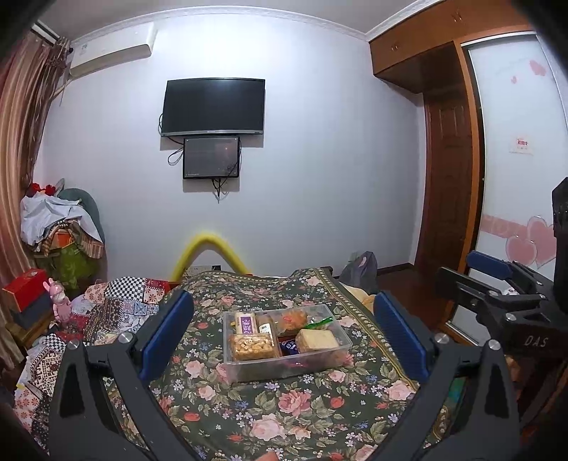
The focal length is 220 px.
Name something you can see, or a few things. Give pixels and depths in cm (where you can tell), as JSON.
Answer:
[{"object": "pale cracker pack", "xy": [317, 339], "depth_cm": 39.1}, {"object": "clear plastic box", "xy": [245, 369]}, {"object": "wardrobe", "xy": [454, 177], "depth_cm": 155.5}, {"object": "purple-labelled bar", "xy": [246, 323], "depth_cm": 43.2}, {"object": "yellow foam arch", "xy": [209, 252], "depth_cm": 158.5}, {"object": "pink toy", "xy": [59, 300]}]

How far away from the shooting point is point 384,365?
379 millimetres

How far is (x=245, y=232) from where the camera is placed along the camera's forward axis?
5.354 feet

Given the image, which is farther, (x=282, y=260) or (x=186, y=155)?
(x=282, y=260)

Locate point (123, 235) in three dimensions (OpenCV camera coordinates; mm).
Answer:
(-1245, 50, 1342)

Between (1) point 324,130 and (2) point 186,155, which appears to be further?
(1) point 324,130

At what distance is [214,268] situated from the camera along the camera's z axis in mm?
1628

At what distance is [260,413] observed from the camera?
27.6 centimetres

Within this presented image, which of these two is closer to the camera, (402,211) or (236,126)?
(236,126)

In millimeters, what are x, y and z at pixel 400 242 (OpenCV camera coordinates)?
(1268, 144, 2142)

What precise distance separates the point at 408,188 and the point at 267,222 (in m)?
1.508

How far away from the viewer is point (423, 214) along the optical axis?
200.7 cm

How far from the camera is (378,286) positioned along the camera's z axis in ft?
6.411

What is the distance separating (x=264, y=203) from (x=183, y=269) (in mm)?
811

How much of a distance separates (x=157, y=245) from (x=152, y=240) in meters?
0.055

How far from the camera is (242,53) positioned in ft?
4.156

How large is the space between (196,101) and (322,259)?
1.628m

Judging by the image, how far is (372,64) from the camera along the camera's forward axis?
156.1cm
